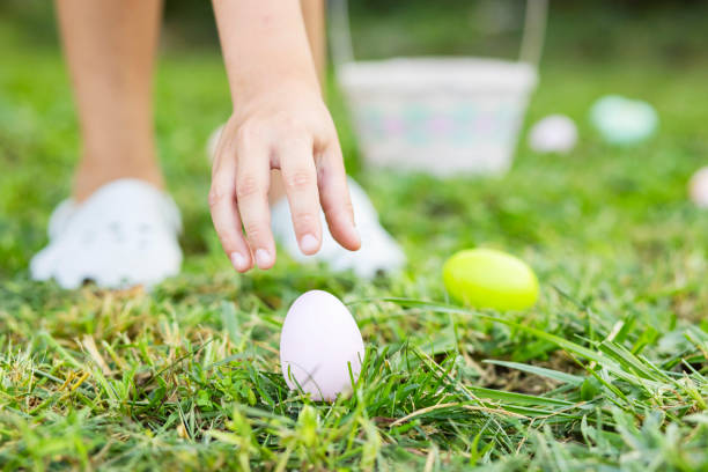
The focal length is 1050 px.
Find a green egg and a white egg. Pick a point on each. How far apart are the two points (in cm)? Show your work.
Green egg: at (491, 280), depth ≈ 61.0 cm
White egg: at (321, 346), depth ≈ 48.7 cm
Gap in the image plane ≈ 9.8 cm
Depth gap = 61.0 - 48.7 = 12.3 cm
Straight-line distance = √(gap in the image plane² + depth gap²) = √(9.8² + 12.3²) = 15.7 cm
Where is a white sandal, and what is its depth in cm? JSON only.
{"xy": [112, 238], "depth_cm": 70.9}
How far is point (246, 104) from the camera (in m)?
0.513
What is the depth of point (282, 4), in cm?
52.5
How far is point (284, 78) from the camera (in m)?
0.511
